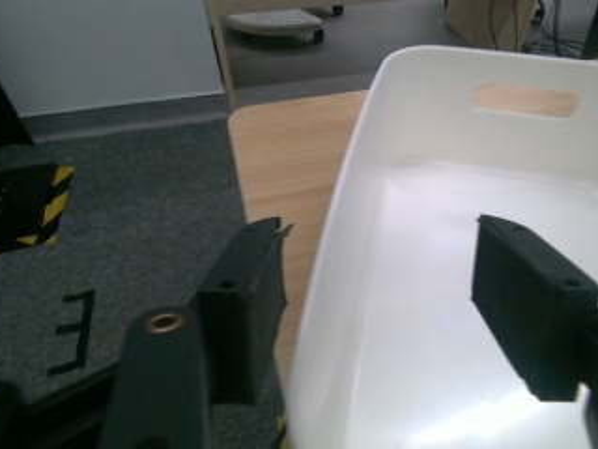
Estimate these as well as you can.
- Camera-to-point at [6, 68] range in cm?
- roughly 128.0 cm
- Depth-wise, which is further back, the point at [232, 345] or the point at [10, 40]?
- the point at [10, 40]
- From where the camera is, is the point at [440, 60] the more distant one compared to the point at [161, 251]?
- no
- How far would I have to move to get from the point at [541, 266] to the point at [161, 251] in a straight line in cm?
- roughly 109.1 cm
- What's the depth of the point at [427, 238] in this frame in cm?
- roughly 27.3 cm
